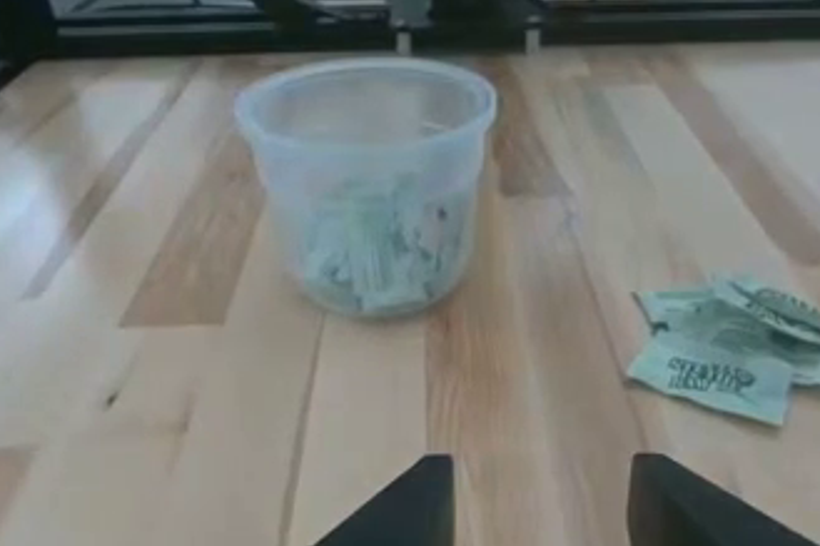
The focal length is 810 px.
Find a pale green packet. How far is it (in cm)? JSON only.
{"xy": [738, 382], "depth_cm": 31.3}
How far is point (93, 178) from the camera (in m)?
0.48
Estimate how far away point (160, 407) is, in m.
0.31
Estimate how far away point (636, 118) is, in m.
0.55
